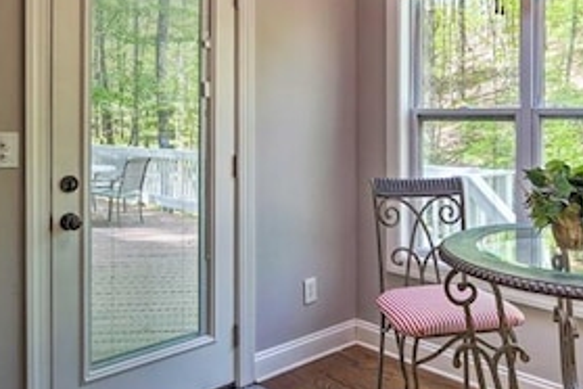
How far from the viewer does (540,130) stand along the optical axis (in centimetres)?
255

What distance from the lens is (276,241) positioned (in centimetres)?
305

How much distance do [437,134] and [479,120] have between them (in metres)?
0.27

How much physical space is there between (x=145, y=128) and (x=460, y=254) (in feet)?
4.82

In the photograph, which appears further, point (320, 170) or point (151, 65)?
point (320, 170)

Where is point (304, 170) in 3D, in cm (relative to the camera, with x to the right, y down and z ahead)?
(8, -14, 311)

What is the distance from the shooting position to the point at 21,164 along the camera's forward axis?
2235 mm

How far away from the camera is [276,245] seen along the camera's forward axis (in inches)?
120

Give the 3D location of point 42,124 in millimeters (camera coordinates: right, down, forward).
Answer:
(-907, -275, 2262)

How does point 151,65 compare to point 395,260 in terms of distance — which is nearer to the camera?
point 151,65

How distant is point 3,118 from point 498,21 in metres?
2.14

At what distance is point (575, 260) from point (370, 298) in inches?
69.6

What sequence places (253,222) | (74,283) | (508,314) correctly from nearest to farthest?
(508,314) < (74,283) < (253,222)

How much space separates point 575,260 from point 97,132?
1.85m

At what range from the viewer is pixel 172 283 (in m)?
2.75

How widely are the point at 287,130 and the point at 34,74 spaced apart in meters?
1.23

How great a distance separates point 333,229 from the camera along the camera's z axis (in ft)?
10.8

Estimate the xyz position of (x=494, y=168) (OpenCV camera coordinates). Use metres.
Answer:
(1.01, -0.13, 2.77)

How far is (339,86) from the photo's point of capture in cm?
321

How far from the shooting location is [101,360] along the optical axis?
2.58 m

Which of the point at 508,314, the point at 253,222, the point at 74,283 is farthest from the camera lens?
the point at 253,222

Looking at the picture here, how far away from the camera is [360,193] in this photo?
11.0 ft

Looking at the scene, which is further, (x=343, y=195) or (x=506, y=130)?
(x=343, y=195)
